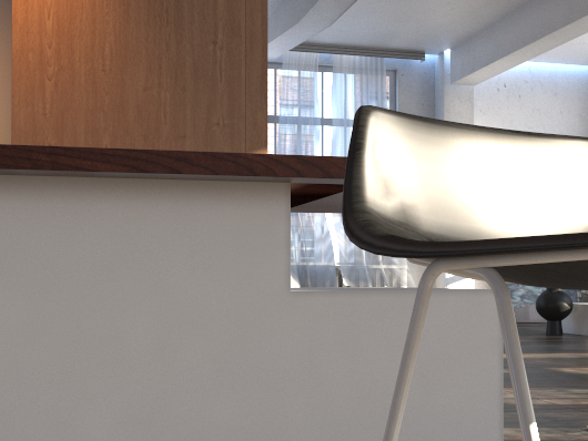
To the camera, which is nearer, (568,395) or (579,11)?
(568,395)

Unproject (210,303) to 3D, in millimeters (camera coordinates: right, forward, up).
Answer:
(-188, 2236, -187)

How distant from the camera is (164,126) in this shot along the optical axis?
4344 millimetres

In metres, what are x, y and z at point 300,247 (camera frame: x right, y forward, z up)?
(0.09, 13.52, -0.38)

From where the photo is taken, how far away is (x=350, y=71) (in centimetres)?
1412

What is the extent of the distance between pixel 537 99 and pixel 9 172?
44.9 ft

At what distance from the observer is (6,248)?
2.15 m

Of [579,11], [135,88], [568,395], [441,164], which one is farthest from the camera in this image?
[579,11]

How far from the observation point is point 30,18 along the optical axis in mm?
4251

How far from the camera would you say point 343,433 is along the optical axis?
7.50ft

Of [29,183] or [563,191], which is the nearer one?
[563,191]

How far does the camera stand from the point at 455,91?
46.8 feet

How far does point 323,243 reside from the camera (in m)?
13.5

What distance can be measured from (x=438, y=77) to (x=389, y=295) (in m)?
12.5

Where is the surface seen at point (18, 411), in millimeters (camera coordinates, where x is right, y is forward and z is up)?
(-584, 2134, -408)

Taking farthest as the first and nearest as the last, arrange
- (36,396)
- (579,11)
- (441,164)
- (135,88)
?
(579,11)
(135,88)
(36,396)
(441,164)

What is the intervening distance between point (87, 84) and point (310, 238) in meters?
9.43

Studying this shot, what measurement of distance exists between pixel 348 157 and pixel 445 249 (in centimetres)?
15

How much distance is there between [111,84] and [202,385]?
236 cm

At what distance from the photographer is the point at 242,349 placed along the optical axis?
7.37ft

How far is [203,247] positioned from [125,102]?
2.21 metres

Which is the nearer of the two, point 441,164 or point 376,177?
point 376,177

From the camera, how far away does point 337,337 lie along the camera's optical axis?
90.4 inches
